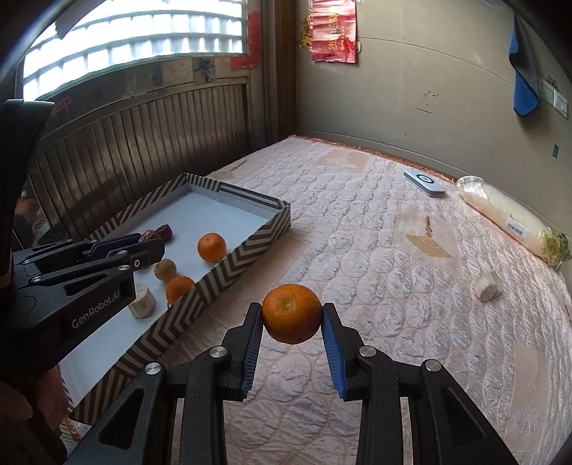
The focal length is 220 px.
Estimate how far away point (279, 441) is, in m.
0.113
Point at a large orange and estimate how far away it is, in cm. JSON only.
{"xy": [290, 309], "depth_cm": 10.8}
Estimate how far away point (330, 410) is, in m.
0.128
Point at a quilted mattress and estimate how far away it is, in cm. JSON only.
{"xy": [354, 244], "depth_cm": 25.7}
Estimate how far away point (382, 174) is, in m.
0.411
